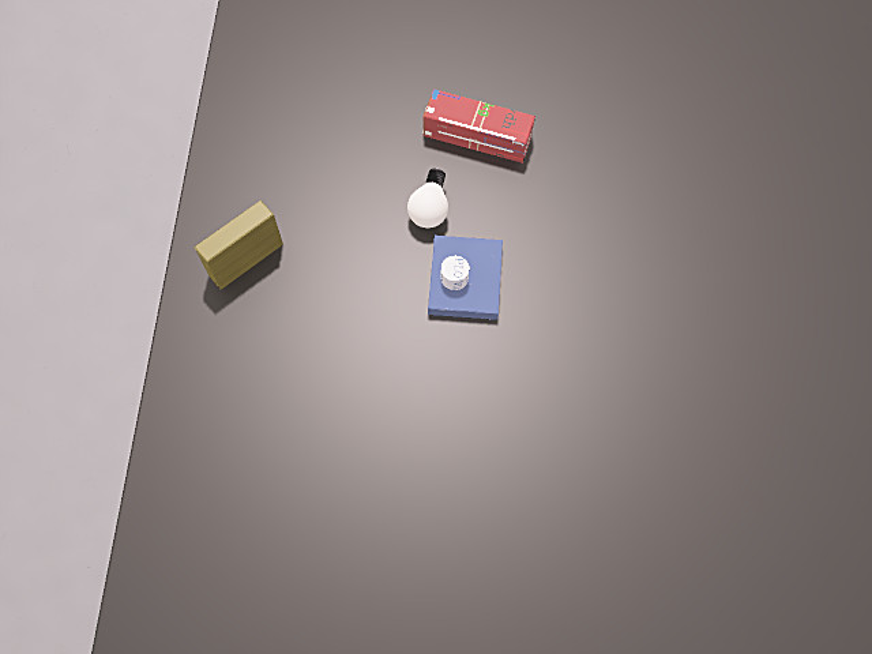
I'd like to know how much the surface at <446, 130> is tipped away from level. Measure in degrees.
89°
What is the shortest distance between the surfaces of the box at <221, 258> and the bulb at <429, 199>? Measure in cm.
9.9 cm
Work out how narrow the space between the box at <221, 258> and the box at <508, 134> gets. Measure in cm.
14.8 cm
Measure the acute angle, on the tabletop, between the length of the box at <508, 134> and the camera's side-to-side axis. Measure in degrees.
18°
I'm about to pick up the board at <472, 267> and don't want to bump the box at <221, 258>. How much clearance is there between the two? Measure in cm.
11.7 cm
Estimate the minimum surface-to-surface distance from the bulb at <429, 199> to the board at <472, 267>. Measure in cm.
0.7 cm
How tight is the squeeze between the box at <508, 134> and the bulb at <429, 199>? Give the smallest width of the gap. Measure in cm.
3.9 cm
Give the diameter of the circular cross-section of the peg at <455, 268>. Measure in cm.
2.1 cm
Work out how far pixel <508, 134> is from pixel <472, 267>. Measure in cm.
11.4 cm
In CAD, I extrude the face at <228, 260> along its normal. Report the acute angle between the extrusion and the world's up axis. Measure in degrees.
90°
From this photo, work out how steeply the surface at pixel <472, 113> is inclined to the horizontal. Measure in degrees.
0°
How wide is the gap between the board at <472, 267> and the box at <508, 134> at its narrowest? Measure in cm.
7.8 cm
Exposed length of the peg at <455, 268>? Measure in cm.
1.6 cm
